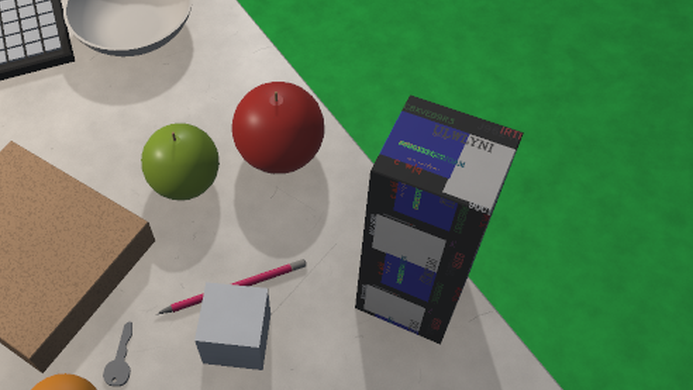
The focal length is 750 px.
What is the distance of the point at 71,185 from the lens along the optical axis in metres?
0.64

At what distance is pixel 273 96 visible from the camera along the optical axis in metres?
0.65

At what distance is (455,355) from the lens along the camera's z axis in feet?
1.99

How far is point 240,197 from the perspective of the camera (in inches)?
26.73

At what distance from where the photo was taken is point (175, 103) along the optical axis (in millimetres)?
737

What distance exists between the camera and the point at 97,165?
69.3 centimetres

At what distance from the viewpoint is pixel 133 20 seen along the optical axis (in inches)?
31.20
